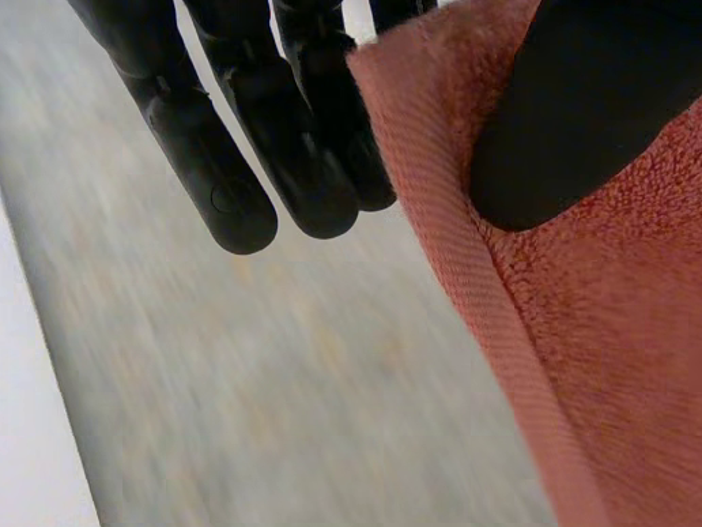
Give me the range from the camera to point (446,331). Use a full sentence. Point (446,331) appears at a camera distance of 527 millimetres.
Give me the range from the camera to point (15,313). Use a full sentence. Point (15,313) appears at a camera distance of 595 millimetres.
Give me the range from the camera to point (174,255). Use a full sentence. Point (174,255) appears at a camera distance of 606 millimetres.
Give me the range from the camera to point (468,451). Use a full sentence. Point (468,451) appears at a camera distance of 491 millimetres.
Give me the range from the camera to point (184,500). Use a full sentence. Point (184,500) appears at a camera distance of 526 millimetres.
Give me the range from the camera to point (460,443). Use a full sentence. Point (460,443) appears at a camera distance of 495 millimetres.
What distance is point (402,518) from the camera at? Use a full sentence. The distance between the lens and point (402,518) is 485 millimetres.
